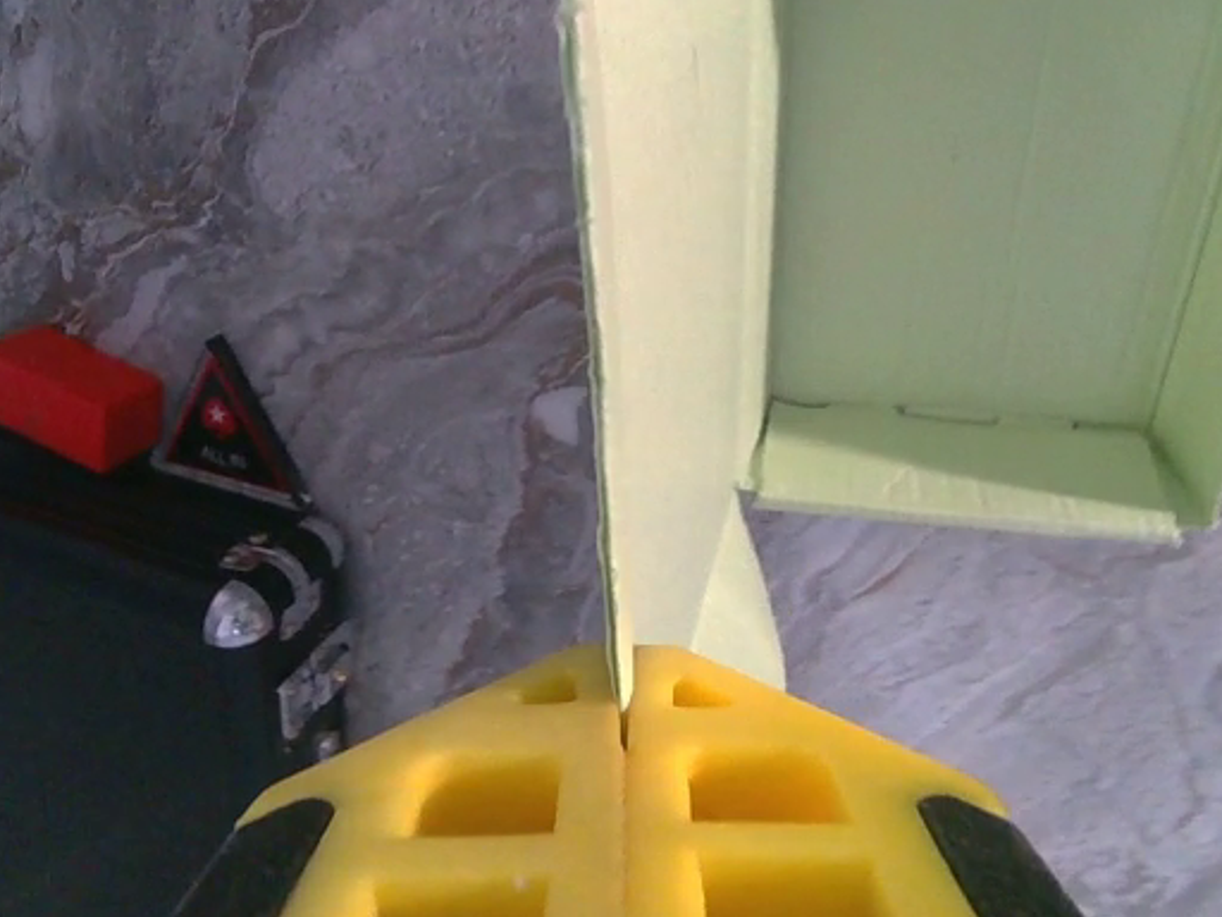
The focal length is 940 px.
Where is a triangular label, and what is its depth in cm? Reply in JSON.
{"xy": [223, 442], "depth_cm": 35.0}
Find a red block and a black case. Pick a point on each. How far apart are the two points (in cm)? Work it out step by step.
Red block: pixel (48, 385), depth ≈ 34.0 cm
Black case: pixel (79, 748), depth ≈ 34.9 cm
Offset across the image ≈ 13.7 cm
Depth offset = 34.9 - 34.0 = 0.9 cm
Total distance = √(offset across the image² + depth offset²) = √(13.7² + 0.9²) = 13.7 cm
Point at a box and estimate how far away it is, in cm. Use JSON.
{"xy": [965, 103], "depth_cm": 21.4}
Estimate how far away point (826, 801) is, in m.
0.07
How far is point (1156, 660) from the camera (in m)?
0.27
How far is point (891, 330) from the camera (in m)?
0.24
